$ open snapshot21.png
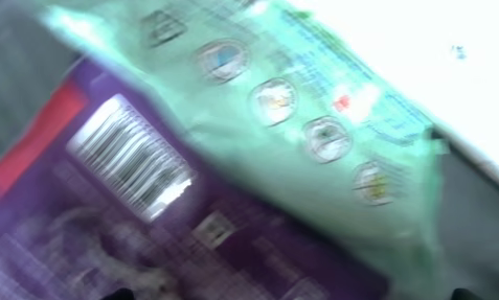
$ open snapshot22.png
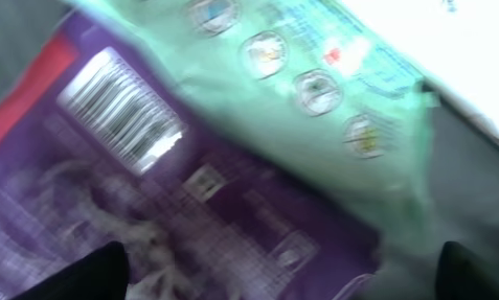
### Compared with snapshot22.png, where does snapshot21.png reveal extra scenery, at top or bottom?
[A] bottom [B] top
B

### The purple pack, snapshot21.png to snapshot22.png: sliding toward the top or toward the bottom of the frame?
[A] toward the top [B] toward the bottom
A

